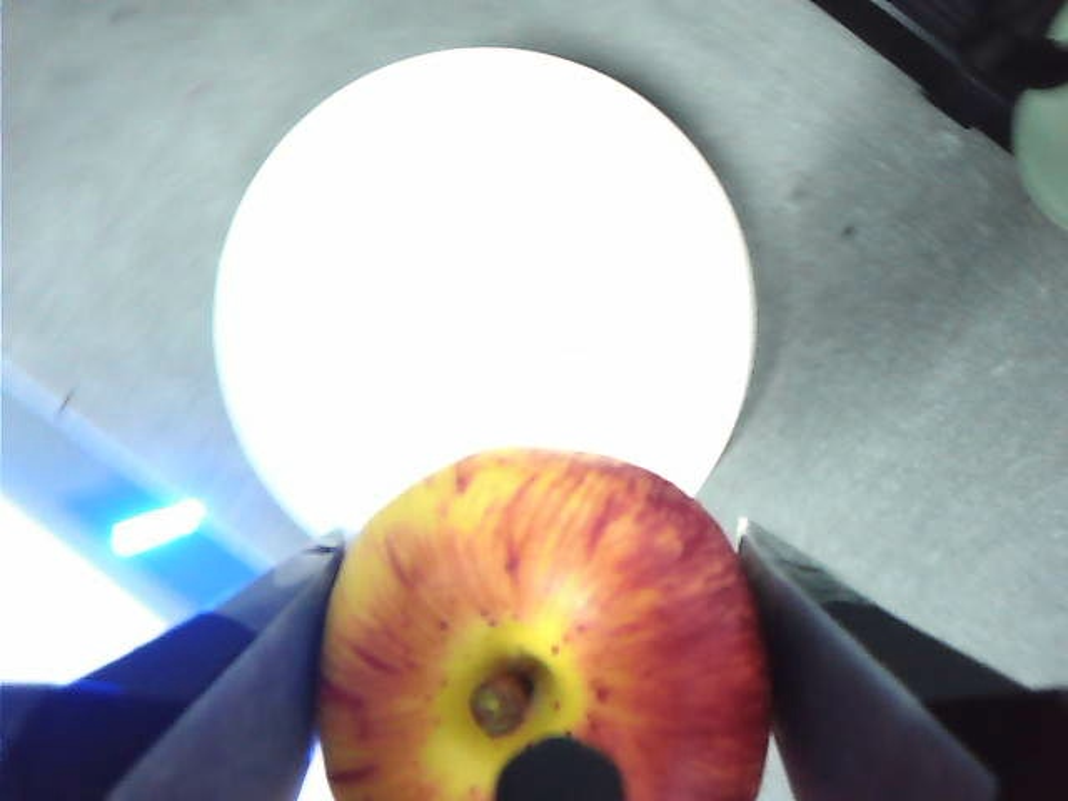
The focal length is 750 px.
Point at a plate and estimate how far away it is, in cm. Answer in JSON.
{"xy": [486, 276], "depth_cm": 30.1}
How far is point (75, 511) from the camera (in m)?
0.331
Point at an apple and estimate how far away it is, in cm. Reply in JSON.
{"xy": [543, 643], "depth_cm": 9.0}
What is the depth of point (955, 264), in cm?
28.8
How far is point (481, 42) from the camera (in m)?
0.291
